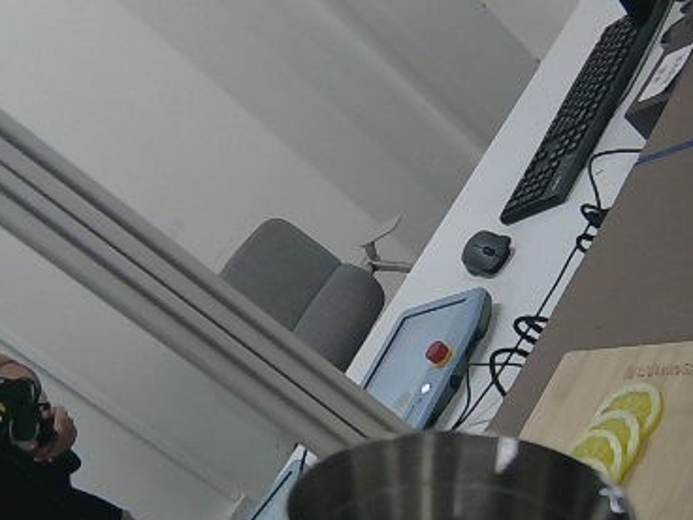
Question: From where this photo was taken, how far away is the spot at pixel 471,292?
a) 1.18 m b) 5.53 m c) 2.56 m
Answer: a

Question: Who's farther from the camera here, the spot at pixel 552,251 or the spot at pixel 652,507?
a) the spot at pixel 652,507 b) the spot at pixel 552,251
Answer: b

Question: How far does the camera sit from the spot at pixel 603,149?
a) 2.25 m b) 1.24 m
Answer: b

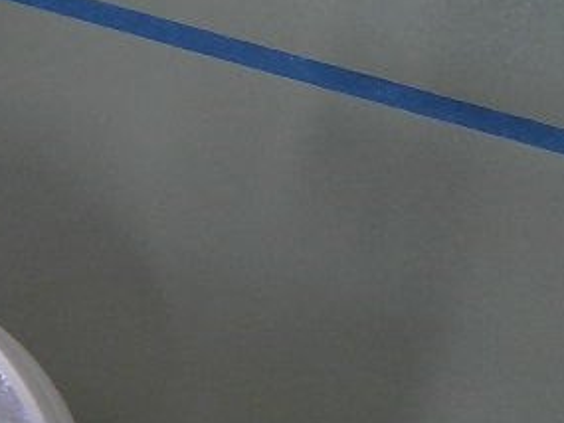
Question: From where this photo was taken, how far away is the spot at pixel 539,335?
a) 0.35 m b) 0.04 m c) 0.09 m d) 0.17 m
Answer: a

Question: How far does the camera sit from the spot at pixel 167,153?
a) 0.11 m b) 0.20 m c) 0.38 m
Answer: c

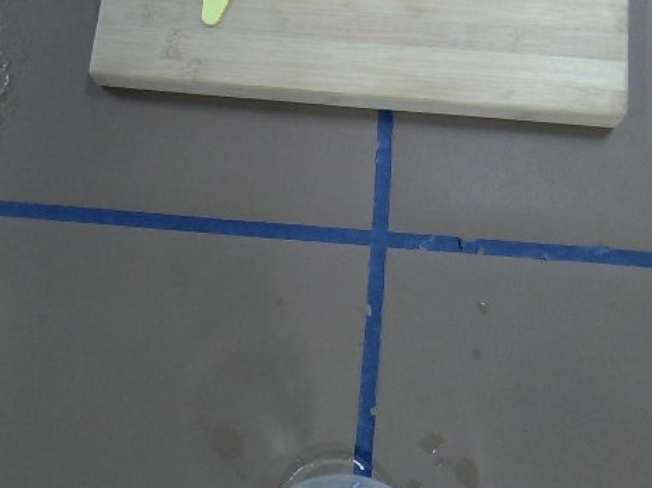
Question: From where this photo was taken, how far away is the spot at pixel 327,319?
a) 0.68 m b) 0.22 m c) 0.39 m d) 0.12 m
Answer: c

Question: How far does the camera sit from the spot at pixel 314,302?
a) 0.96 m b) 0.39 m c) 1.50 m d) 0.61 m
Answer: b

